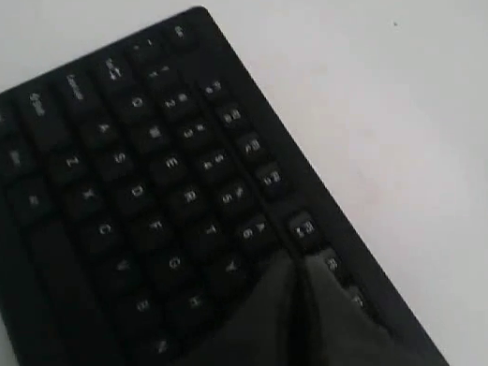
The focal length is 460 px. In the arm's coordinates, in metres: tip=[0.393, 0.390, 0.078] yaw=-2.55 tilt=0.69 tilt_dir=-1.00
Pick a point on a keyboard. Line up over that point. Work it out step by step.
Keyboard: pixel (131, 195)
Spot straight below the gripper: (284, 326)
Error right in the image ≈ -0.068 m
Error up in the image ≈ 0.054 m
Image right, in the arm's axes = (cos(yaw), sin(yaw)) = (cos(-2.55), sin(-2.55)) = (-0.830, -0.558)
Image up, in the arm's axes = (-sin(yaw), cos(yaw)) = (0.558, -0.830)
Move = error right * image right + error up * image up = -0.068 * (-0.830, -0.558) + 0.054 * (0.558, -0.830) = (0.087, -0.007) m
Target = tip + move = (0.393, 0.390) + (0.087, -0.007) = (0.480, 0.383) m
Length of the move = sqrt(0.087^2 + (-0.007)^2) = 0.087 m
Lined up before moving (within 0.02 m)? 0.087 >= 0.02, so no
